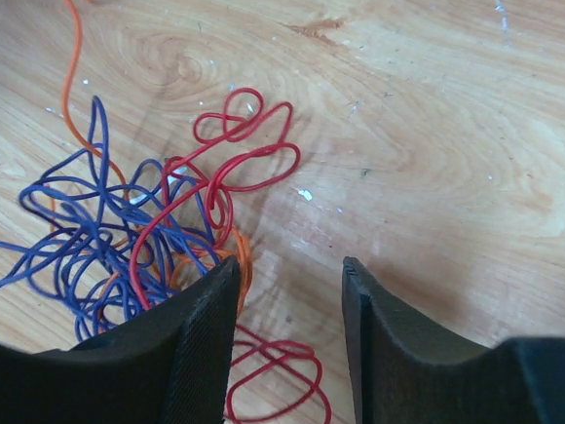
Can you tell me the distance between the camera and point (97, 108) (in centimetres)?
19.6

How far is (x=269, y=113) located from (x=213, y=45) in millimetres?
45

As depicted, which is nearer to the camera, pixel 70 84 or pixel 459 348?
pixel 459 348

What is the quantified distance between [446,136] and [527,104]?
1.18 inches

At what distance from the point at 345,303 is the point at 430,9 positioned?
0.120 metres

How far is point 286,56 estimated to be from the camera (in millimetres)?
181

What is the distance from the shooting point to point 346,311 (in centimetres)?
13.0

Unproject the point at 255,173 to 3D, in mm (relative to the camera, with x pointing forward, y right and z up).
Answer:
(180, -11, 16)

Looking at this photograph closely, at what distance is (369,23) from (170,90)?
9.5 centimetres

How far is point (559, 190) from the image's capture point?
0.138 m

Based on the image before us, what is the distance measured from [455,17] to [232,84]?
9.6 cm

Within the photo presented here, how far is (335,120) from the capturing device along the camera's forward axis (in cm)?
17.0

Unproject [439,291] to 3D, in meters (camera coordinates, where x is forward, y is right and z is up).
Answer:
(0.149, 0.057, -0.029)

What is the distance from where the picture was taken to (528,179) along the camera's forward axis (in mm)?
142

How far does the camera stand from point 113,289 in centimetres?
19.2

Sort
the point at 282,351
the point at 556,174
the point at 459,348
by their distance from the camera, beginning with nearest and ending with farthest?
the point at 459,348 < the point at 556,174 < the point at 282,351

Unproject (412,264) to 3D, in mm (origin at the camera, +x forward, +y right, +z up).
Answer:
(153, 49, -20)

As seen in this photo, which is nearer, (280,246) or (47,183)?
(280,246)

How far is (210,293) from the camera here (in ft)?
0.347

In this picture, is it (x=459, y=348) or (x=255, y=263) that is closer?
(x=459, y=348)

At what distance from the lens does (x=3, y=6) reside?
24.8 cm

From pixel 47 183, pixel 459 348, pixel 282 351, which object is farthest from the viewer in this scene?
pixel 47 183

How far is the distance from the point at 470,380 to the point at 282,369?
137 mm
